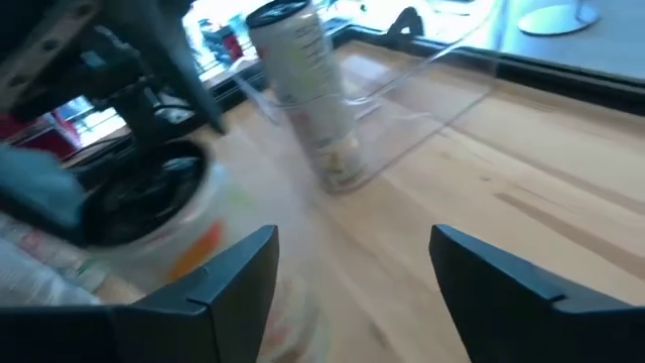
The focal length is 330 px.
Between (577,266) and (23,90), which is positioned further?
(577,266)

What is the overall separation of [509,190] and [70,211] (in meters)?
0.281

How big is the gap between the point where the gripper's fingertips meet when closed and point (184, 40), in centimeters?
11.7

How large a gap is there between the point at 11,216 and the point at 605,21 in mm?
2578

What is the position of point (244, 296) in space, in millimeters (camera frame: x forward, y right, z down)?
(73, -19, 26)

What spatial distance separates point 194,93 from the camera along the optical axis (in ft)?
0.417

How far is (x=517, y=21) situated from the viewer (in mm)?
2127

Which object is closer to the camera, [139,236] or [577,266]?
[139,236]

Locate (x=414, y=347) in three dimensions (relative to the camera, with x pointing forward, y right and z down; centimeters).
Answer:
(20.0, 5.2, 10.2)

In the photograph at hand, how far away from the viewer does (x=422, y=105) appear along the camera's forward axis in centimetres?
37.4

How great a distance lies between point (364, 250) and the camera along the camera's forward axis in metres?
0.260

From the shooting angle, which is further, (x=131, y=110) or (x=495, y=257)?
(x=131, y=110)

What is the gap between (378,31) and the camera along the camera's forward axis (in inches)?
20.46

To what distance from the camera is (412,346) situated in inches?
7.88

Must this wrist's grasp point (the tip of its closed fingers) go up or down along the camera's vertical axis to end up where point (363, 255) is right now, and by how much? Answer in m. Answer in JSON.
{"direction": "down", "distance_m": 0.040}

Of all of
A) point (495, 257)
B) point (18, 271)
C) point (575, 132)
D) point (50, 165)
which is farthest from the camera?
point (575, 132)

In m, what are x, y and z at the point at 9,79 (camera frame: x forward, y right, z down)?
(0.131, -0.129, -0.041)

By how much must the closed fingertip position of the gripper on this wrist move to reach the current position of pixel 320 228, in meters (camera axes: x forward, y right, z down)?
(0.181, -0.018, 0.023)

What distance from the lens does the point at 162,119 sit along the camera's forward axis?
0.490 meters

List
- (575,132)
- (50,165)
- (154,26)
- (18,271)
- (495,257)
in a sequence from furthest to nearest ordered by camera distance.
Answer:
1. (575,132)
2. (18,271)
3. (50,165)
4. (154,26)
5. (495,257)

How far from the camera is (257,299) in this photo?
83 mm

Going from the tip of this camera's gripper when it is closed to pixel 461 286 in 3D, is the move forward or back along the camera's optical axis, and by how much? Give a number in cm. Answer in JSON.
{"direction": "back", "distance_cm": 2.2}

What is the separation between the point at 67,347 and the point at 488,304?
3.03 inches

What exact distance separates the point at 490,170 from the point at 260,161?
0.248 metres

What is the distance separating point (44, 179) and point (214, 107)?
0.086m

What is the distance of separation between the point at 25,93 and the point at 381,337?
0.745ft

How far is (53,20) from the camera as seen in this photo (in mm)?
130
